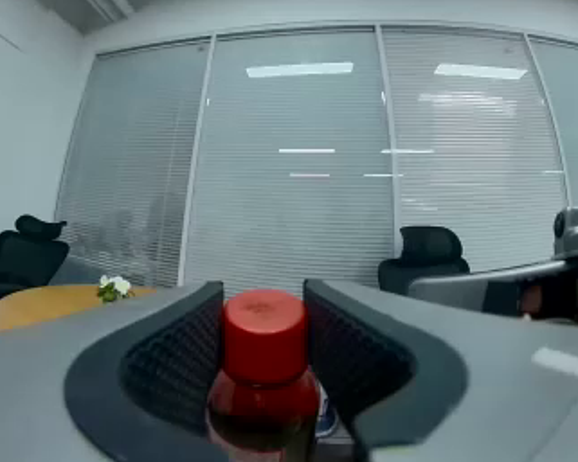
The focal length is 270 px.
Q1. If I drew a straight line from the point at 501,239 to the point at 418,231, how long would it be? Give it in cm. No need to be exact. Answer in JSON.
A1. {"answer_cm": 60}

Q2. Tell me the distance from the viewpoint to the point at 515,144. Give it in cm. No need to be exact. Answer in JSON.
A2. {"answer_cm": 133}

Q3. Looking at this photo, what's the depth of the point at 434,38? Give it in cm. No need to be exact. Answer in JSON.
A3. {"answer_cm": 137}

